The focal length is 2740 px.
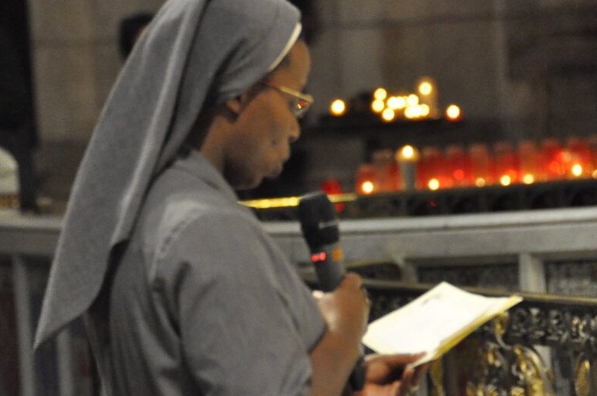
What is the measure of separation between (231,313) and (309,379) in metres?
0.21

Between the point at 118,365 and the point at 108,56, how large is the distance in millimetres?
16757

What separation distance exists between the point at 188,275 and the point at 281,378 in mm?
208

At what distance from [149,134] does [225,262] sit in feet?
1.10

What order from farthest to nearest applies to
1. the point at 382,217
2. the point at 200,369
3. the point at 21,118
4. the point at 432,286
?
the point at 21,118, the point at 382,217, the point at 432,286, the point at 200,369

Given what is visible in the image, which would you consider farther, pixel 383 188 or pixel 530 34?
pixel 530 34

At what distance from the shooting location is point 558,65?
20.2m

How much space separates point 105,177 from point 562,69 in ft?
52.1

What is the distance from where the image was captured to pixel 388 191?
13924 millimetres

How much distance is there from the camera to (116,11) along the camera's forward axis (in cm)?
2126

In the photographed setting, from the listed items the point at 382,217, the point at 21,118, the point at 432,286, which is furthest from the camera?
the point at 21,118

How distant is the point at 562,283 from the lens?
9.76 metres

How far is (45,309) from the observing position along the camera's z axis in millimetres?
4593

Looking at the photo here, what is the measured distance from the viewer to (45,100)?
2136 cm

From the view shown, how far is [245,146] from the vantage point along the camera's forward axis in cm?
460

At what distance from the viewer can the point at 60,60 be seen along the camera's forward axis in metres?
21.3

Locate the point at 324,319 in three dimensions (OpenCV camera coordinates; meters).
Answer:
(0.04, 0.20, 4.50)

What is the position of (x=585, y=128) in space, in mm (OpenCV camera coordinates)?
(2086, -508, 19953)

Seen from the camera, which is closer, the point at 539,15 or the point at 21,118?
the point at 21,118

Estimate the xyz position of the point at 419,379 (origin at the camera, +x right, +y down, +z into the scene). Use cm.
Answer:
(23, 35, 522)

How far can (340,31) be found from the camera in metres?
20.8

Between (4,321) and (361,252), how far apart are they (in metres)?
3.68

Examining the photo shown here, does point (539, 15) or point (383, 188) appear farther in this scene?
point (539, 15)
